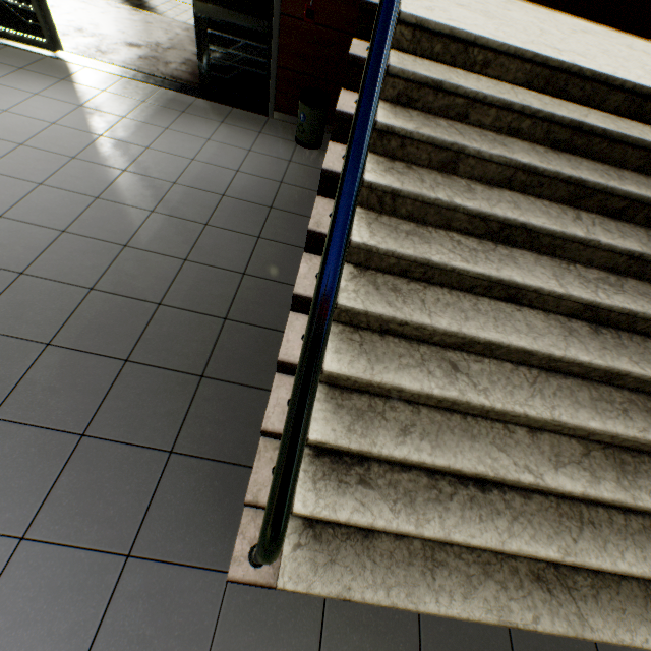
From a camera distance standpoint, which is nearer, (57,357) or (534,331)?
(534,331)

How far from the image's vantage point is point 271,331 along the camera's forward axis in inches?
99.1

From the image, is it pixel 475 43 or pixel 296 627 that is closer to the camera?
pixel 296 627

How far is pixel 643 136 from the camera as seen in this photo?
1929 mm

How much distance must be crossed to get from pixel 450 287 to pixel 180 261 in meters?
2.15

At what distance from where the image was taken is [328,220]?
1.74 meters

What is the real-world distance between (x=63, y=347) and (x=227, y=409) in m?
1.15

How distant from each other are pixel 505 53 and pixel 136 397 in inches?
120

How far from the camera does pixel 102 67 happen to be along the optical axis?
4.46m

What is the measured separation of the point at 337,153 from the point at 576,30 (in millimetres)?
2824

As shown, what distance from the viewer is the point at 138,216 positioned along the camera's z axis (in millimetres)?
2959

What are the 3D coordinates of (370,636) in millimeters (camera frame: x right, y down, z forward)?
(222, 1527, 1600)

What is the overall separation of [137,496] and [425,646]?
1.65 m

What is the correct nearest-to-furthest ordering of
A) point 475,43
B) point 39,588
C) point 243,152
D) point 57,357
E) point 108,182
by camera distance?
point 39,588, point 475,43, point 57,357, point 108,182, point 243,152

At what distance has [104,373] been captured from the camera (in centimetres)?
208

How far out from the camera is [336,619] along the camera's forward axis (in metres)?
1.61

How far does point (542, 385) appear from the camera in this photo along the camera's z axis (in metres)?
1.82

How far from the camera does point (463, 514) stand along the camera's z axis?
5.50ft

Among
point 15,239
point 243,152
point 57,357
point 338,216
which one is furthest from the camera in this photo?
point 243,152

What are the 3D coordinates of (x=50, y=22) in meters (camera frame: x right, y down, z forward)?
(-3.59, -3.95, 4.25)

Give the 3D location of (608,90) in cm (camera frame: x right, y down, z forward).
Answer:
(173, -144, 199)

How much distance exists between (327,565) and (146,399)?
4.62 feet
